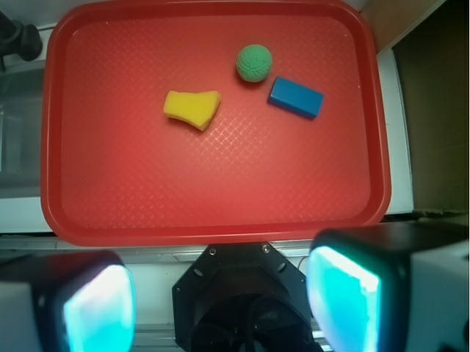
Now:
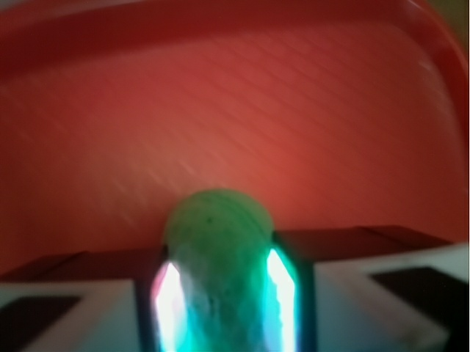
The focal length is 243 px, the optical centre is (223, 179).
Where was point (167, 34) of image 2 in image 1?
[263, 13]
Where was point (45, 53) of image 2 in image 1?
[229, 11]
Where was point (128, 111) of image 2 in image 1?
[247, 32]
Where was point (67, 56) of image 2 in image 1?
[235, 14]
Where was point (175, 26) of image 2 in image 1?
[266, 11]
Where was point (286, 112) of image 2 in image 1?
[295, 43]
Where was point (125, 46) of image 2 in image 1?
[251, 14]
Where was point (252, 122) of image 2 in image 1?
[283, 43]
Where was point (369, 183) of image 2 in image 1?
[319, 72]
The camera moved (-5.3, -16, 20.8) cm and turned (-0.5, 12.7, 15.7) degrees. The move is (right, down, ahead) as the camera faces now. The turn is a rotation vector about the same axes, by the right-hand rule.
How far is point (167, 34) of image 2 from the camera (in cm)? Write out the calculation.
In image 1: (263, 13)
Lens distortion: too large to triangulate
Depth by eye ≈ 9.1 cm
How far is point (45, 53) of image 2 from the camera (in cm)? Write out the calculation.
In image 1: (229, 11)
Lens distortion: too large to triangulate
Depth by eye ≈ 8.0 cm
